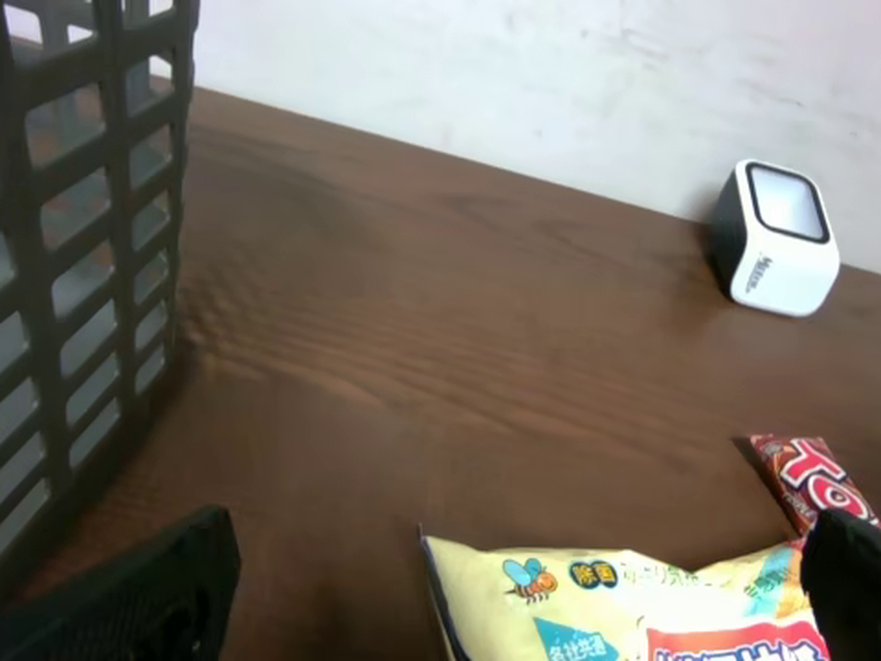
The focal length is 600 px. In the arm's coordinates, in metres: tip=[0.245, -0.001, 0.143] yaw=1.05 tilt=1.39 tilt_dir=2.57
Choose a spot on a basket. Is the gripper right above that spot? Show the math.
Basket: at (57, 74)
Spot straight below the gripper: below the image
Offset right in the image ≈ -0.109 m
Offset up in the image ≈ 0.077 m
Image right, in the arm's axes = (cos(yaw), sin(yaw)) = (cos(1.05), sin(1.05)) = (0.498, 0.867)
Image up, in the arm's axes = (-sin(yaw), cos(yaw)) = (-0.867, 0.498)
Move = offset right × image right + offset up × image up = -0.109 × (0.498, 0.867) + 0.077 × (-0.867, 0.498) = (-0.121, -0.056) m
Target = tip + move = (0.245, -0.001) + (-0.121, -0.056) = (0.124, -0.057) m
Distance to move = √((-0.121)² + (-0.056)²) = 0.133 m
Lined up (within 0.02 m)? 0.133 ≥ 0.02, so no
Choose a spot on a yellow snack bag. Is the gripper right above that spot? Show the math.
Yellow snack bag: at (698, 621)
Spot straight below the gripper: below the image
Offset right in the image ≈ 0.102 m
Offset up in the image ≈ 0.056 m
Image right, in the arm's axes = (cos(yaw), sin(yaw)) = (cos(1.05), sin(1.05)) = (0.498, 0.867)
Image up, in the arm's axes = (-sin(yaw), cos(yaw)) = (-0.867, 0.498)
Move = offset right × image right + offset up × image up = 0.102 × (0.498, 0.867) + 0.056 × (-0.867, 0.498) = (0.002, 0.116) m
Target = tip + move = (0.245, -0.001) + (0.002, 0.116) = (0.247, 0.115) m
Distance to move = √(0.002² + 0.116²) = 0.116 m
Lined up (within 0.02 m)? 0.116 ≥ 0.02, so no
